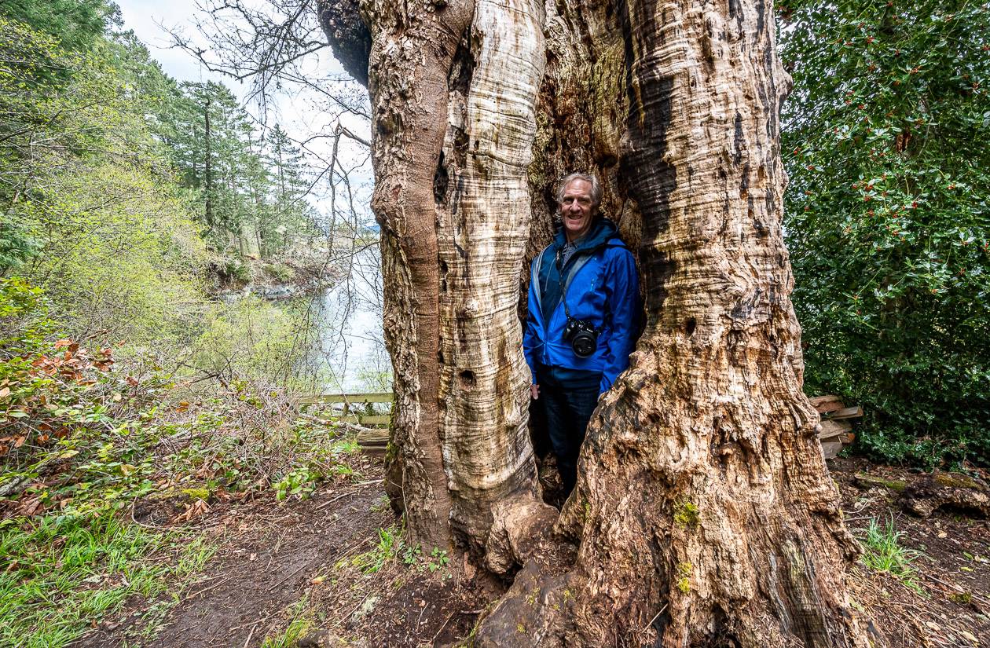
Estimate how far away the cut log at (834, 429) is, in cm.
381.2
